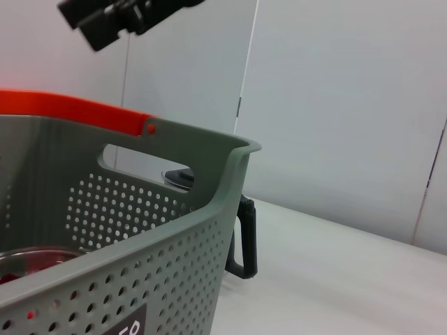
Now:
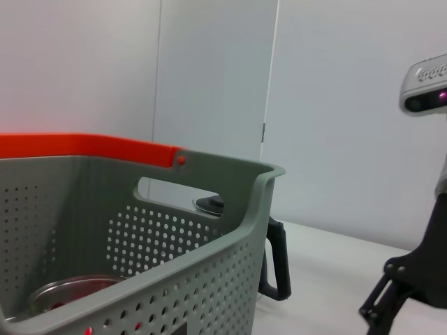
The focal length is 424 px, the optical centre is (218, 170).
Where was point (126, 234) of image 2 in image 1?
[87, 203]
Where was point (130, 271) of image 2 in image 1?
[90, 243]
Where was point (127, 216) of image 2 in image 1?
[90, 185]
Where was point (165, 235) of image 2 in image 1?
[130, 207]
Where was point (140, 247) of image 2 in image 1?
[102, 218]
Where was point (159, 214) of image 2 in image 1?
[125, 185]
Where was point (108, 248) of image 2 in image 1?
[68, 217]
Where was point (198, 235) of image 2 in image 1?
[165, 209]
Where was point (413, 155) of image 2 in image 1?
[386, 140]
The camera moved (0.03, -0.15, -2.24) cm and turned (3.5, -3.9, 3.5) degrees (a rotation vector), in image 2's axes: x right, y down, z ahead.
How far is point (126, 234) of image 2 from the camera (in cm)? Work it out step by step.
Same point in image 1: (87, 203)
Lens distortion: small
Without the rotation = (87, 203) rotated by (-3.5, 3.9, -3.5) degrees = (120, 235)
Shift in x = 120 − 126 = -6 px, too small to triangulate
Depth by eye ≈ 47.1 cm
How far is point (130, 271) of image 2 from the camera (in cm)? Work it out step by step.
Same point in image 1: (90, 243)
Lens distortion: small
Without the rotation = (90, 243) rotated by (-3.5, 3.9, -3.5) degrees = (125, 275)
Shift in x = 125 − 130 = -5 px, too small to triangulate
Depth by eye ≈ 47.3 cm
